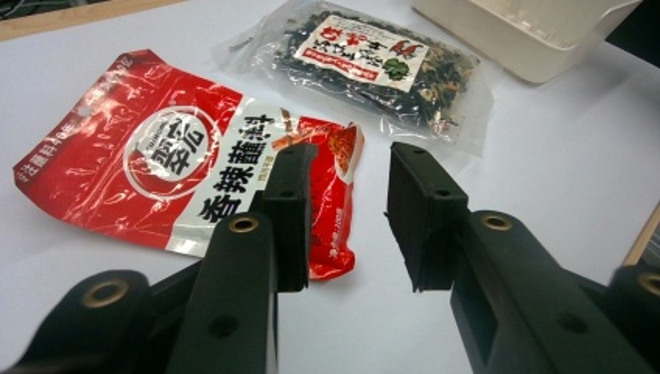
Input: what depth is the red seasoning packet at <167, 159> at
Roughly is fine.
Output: The z-distance from the camera to the red seasoning packet at <167, 159> is 10 in.
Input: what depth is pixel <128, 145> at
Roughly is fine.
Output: The z-distance from the camera to pixel <128, 145> is 10 in.
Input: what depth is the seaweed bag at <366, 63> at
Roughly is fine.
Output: The z-distance from the camera to the seaweed bag at <366, 63> is 13 in.
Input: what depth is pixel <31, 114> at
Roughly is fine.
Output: The z-distance from the camera to pixel <31, 114> is 11 in.
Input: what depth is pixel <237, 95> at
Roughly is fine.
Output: The z-distance from the camera to pixel <237, 95> is 12 in.
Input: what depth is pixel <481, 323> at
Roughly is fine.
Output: The z-distance from the camera to pixel <481, 323> is 3 in.
